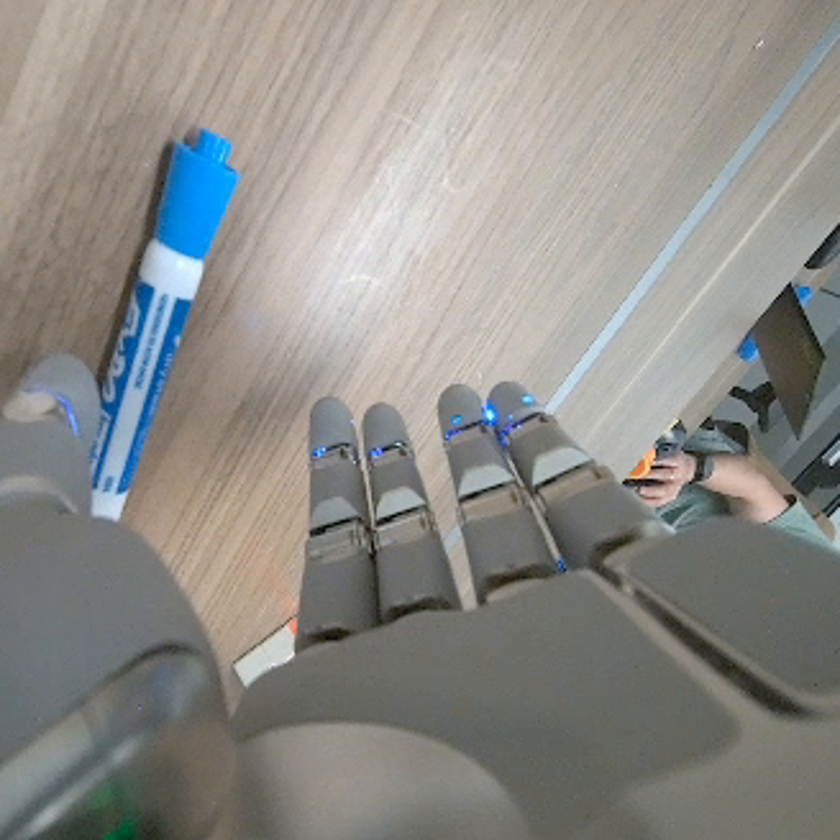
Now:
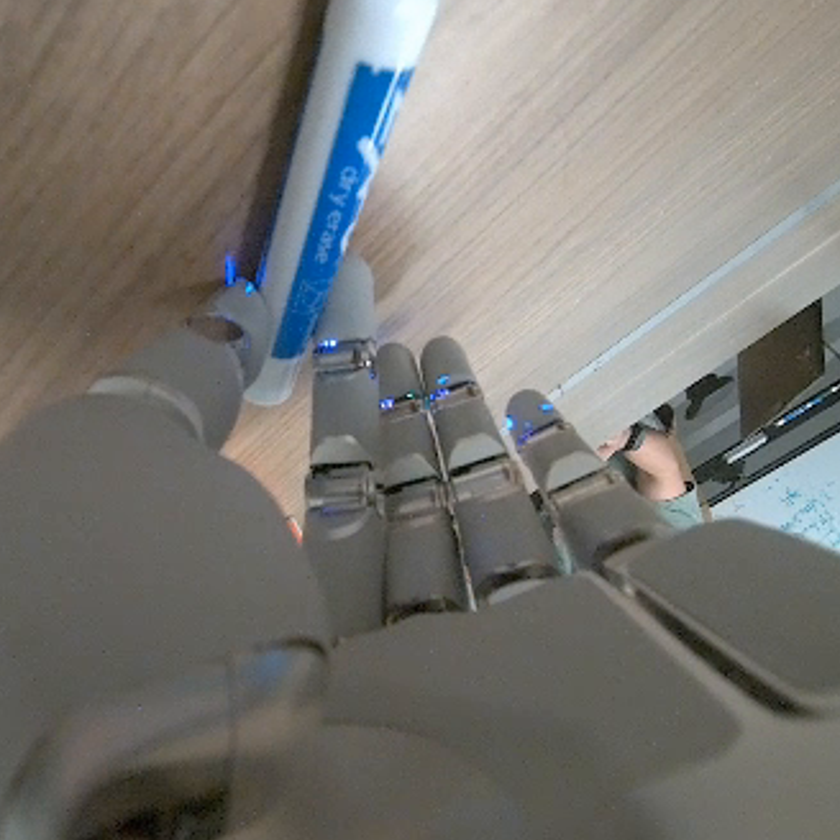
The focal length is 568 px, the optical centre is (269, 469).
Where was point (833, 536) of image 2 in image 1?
out of view
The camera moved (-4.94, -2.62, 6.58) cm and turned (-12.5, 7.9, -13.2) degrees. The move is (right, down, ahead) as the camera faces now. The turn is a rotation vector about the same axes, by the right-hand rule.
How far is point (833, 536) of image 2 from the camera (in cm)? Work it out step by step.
Same point in image 1: out of view, so can't triangulate
Estimated depth ≈ 162.8 cm
